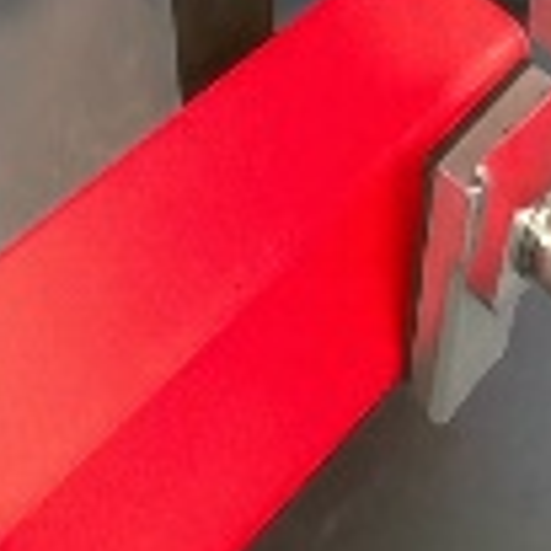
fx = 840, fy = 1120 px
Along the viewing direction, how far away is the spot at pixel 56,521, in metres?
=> Around 0.103 m.
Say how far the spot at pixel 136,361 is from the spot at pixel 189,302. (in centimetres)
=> It comes to 1.0 cm.
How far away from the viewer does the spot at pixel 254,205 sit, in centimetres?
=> Estimated at 12.3 cm.
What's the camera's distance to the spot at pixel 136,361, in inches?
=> Close to 4.3 in.
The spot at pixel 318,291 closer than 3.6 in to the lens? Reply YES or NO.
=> NO.
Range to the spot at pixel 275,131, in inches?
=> Around 5.1 in.
